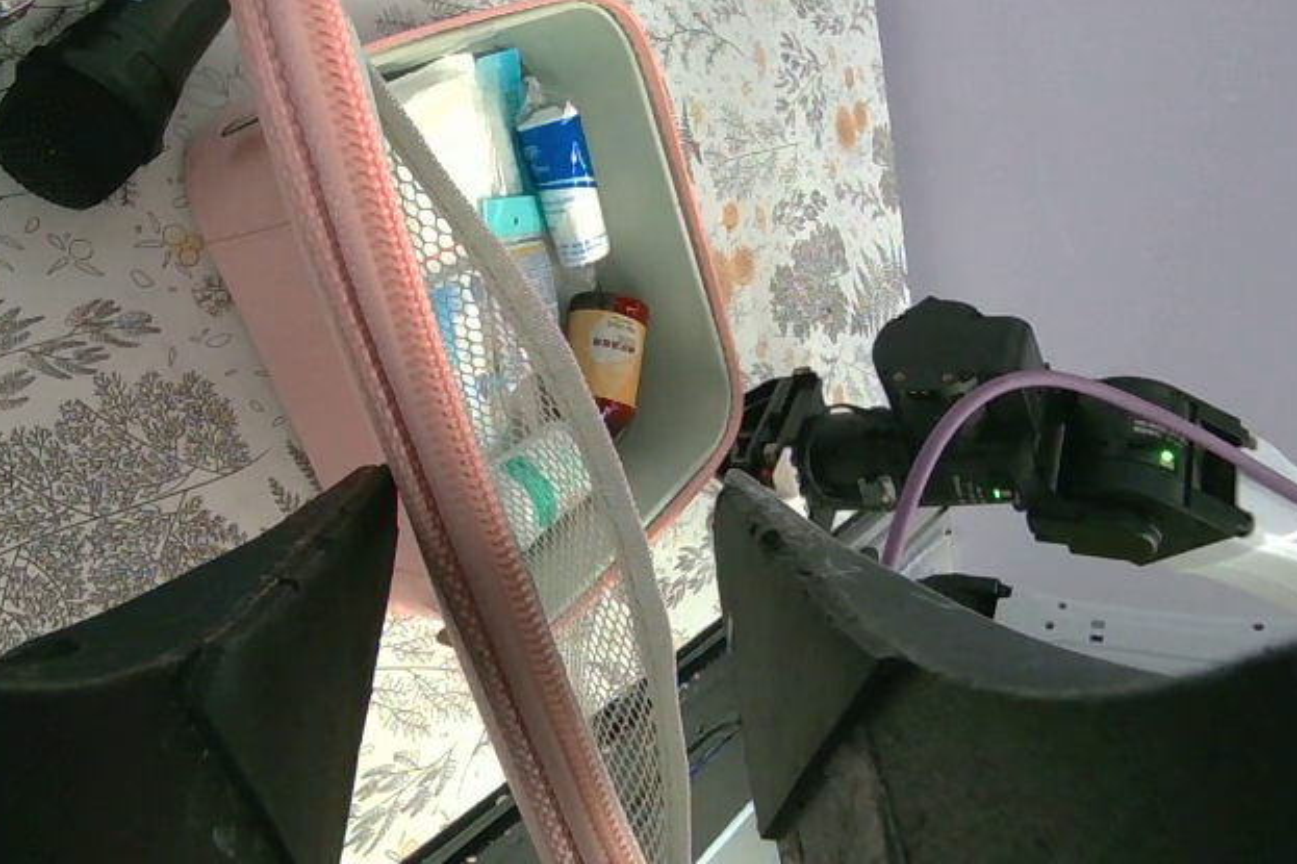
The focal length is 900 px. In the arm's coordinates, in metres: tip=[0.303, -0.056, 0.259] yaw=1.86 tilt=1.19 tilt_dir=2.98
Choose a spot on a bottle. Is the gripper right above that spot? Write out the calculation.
Bottle: pixel (611, 317)
Going straight down, the gripper lands at: (38, 479)
Gap right in the picture ≈ 0.267 m
Gap up in the picture ≈ 0.090 m
Picture right, in the arm's axes = (cos(yaw), sin(yaw)) = (cos(1.86), sin(1.86)) = (-0.285, 0.958)
Picture up, in the arm's axes = (-sin(yaw), cos(yaw)) = (-0.958, -0.285)
Move = gap right × picture right + gap up × picture up = 0.267 × (-0.285, 0.958) + 0.090 × (-0.958, -0.285) = (-0.162, 0.230) m
Target = tip + move = (0.303, -0.056) + (-0.162, 0.230) = (0.141, 0.174) m
Distance to move = √((-0.162)² + 0.230²) = 0.281 m
Lined up (within 0.02 m)? 0.281 ≥ 0.02, so no
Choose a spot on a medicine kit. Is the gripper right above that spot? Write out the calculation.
Medicine kit: pixel (309, 165)
Going straight down, the gripper lands at: (38, 479)
Gap right in the picture ≈ -0.052 m, ignoring height (the point only appears right of the landing spot because of the viewpoint)
Gap up in the picture ≈ 0.040 m
Picture right, in the arm's axes = (cos(yaw), sin(yaw)) = (cos(1.86), sin(1.86)) = (-0.285, 0.958)
Picture up, in the arm's axes = (-sin(yaw), cos(yaw)) = (-0.958, -0.285)
Move = gap right × picture right + gap up × picture up = -0.052 × (-0.285, 0.958) + 0.040 × (-0.958, -0.285) = (-0.024, -0.061) m
Target = tip + move = (0.303, -0.056) + (-0.024, -0.061) = (0.279, -0.117) m
Distance to move = √((-0.024)² + (-0.061)²) = 0.066 m
Lined up (within 0.02 m)? 0.066 ≥ 0.02, so no
